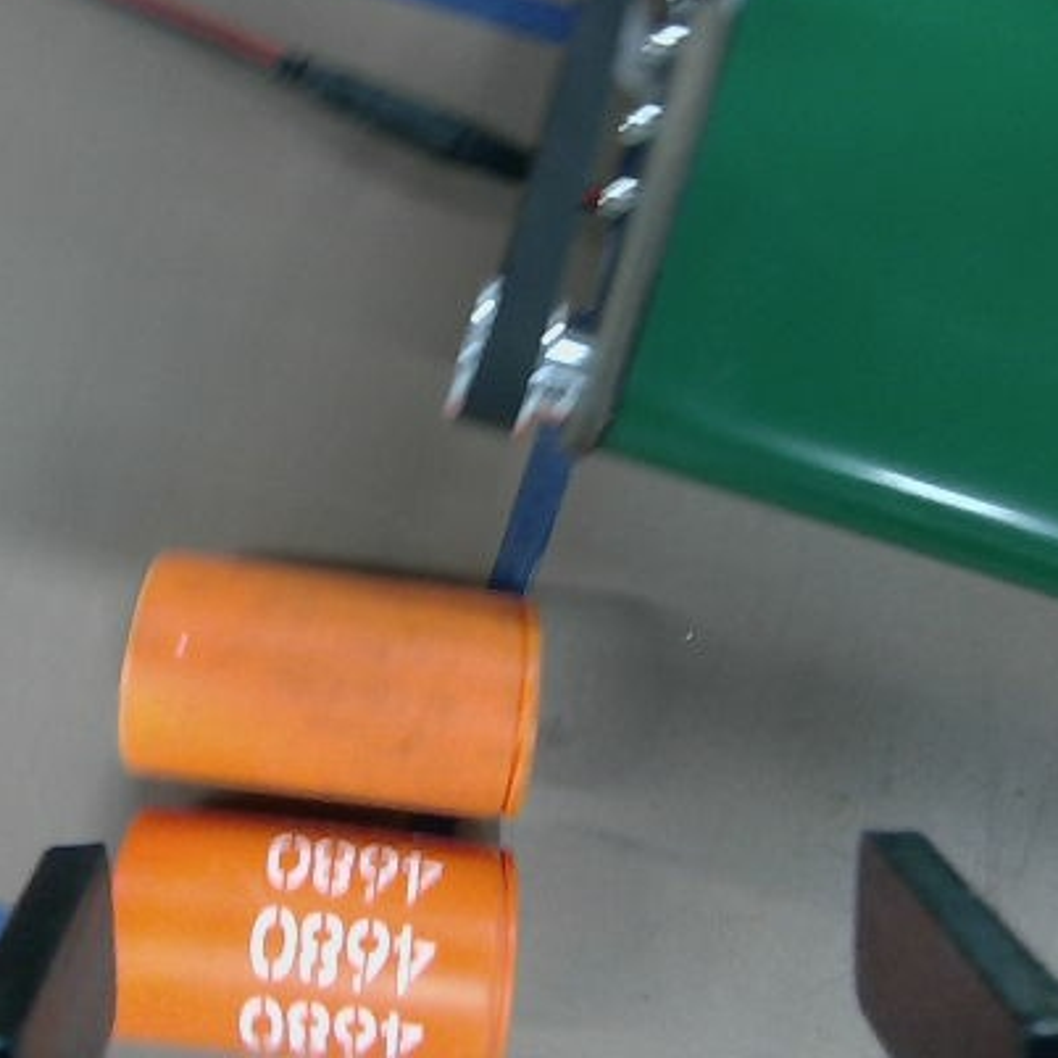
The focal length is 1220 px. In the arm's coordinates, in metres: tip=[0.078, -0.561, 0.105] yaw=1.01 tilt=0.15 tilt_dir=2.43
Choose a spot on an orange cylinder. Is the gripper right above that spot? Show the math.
Orange cylinder: at (385, 690)
Spot straight below the gripper: (434, 732)
Gap right in the image ≈ -0.010 m
Gap up in the image ≈ 0.008 m
Image right, in the arm's axes = (cos(yaw), sin(yaw)) = (cos(1.01), sin(1.01)) = (0.532, 0.847)
Image up, in the arm's axes = (-sin(yaw), cos(yaw)) = (-0.847, 0.532)
Move = gap right * image right + gap up * image up = -0.010 * (0.532, 0.847) + 0.008 * (-0.847, 0.532) = (-0.012, -0.004) m
Target = tip + move = (0.078, -0.561) + (-0.012, -0.004) = (0.066, -0.565) m
Length of the move = sqrt((-0.012)^2 + (-0.004)^2) = 0.013 m
Lined up (within 0.02 m)? 0.013 < 0.02, so yes
